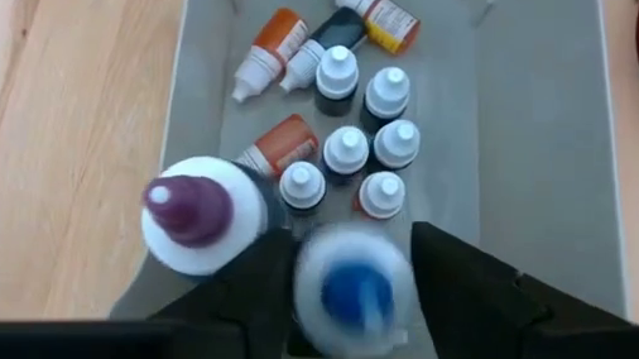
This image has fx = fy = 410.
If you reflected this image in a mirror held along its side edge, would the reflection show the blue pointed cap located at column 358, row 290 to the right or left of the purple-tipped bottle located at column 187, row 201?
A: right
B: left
B
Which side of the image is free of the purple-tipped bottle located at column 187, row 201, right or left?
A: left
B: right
B
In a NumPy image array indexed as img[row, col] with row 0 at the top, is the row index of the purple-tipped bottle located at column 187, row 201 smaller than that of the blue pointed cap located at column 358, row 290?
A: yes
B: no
A
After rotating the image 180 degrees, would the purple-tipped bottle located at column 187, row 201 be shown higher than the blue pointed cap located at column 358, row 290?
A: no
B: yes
A
